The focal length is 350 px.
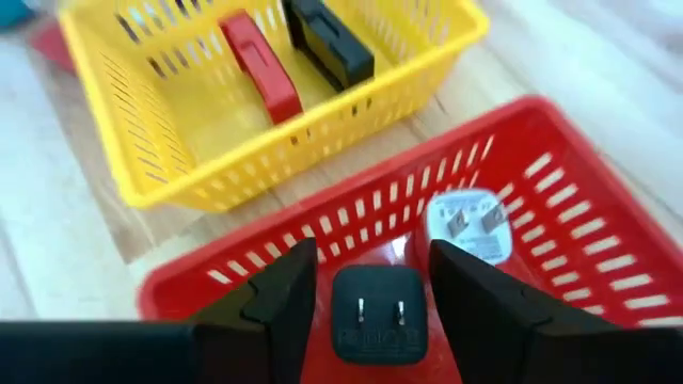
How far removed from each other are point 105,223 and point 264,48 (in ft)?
0.393

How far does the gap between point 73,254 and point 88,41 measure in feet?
0.334

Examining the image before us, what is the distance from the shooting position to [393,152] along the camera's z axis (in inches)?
7.20

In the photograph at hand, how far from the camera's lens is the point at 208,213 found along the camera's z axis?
0.575 feet

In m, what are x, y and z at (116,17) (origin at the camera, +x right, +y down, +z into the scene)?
(-0.107, -0.084, 0.163)

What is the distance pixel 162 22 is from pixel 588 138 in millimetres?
228

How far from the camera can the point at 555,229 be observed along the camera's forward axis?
0.455ft

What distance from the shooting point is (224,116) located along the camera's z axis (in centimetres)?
19.3

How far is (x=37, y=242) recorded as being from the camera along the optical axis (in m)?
0.174

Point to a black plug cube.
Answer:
[376, 314]

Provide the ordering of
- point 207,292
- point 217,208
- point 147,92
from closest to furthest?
point 207,292, point 217,208, point 147,92

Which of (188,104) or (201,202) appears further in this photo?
(188,104)

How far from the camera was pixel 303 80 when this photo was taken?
0.658 ft

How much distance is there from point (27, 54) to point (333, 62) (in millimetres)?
205

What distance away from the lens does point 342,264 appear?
0.531ft

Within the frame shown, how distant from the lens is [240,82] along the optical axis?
0.201 meters

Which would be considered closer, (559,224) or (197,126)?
(559,224)

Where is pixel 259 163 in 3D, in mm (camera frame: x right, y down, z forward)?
(-33, -12, 139)
